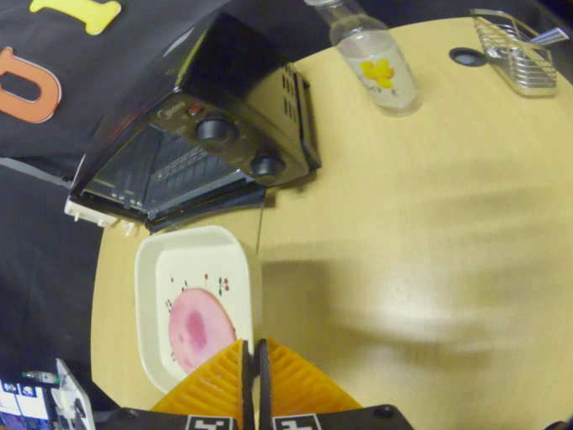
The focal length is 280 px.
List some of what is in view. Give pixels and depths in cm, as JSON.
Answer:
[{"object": "dish", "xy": [181, 264], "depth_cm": 19.1}, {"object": "bottle", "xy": [371, 53], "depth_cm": 20.2}, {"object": "food", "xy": [198, 330], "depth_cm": 16.4}, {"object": "oven", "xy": [215, 137], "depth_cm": 21.1}]

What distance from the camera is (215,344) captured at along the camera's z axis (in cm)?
15.2

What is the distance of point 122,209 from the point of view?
1.375 ft

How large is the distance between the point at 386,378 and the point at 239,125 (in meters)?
0.29

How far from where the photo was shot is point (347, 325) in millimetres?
241

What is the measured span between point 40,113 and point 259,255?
746mm

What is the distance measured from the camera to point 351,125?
0.33 metres

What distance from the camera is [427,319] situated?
20.1cm

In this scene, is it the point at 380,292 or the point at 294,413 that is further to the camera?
the point at 380,292

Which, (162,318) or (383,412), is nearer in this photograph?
(383,412)

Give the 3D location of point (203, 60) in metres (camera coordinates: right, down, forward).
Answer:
(-0.066, -0.156, 0.193)

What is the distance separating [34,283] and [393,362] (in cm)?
132.0

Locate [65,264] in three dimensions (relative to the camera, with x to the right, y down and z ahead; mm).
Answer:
(-972, 230, 887)

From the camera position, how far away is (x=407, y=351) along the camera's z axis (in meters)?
0.20

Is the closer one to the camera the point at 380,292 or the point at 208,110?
the point at 208,110

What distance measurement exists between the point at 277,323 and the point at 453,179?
0.26m

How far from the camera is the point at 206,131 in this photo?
0.682 ft

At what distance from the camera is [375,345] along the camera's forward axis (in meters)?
0.22
